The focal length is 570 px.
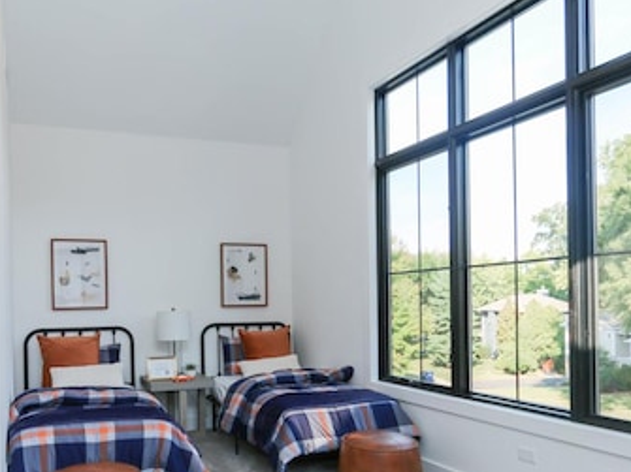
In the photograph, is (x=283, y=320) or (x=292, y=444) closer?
(x=292, y=444)

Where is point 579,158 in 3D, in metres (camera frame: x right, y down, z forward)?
(1.31, -0.37, 3.13)

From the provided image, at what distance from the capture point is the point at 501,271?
3.59 metres

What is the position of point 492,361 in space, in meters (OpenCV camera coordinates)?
(1.07, 0.79, 3.59)

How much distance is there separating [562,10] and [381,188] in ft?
5.56

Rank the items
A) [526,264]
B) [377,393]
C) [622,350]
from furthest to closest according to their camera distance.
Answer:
[377,393]
[526,264]
[622,350]

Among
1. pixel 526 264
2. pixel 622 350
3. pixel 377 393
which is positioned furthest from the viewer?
pixel 377 393

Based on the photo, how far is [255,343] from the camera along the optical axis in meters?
5.22

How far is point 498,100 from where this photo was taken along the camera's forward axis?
3684 millimetres

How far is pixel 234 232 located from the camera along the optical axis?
5727 mm

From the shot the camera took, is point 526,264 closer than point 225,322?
Yes

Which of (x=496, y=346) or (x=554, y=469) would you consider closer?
(x=554, y=469)

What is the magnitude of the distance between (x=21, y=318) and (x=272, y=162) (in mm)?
2892

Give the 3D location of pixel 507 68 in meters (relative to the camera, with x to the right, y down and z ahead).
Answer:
(1.10, -0.96, 3.64)

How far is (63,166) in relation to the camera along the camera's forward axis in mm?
5041

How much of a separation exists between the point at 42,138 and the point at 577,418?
15.3 feet

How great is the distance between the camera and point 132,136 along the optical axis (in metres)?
5.38

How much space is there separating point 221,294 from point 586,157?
348cm

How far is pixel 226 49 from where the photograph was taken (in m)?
5.07

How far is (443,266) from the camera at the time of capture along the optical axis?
4021 millimetres

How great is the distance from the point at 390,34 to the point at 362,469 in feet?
10.00

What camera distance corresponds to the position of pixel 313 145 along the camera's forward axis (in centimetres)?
552

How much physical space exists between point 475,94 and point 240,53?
2.22 metres
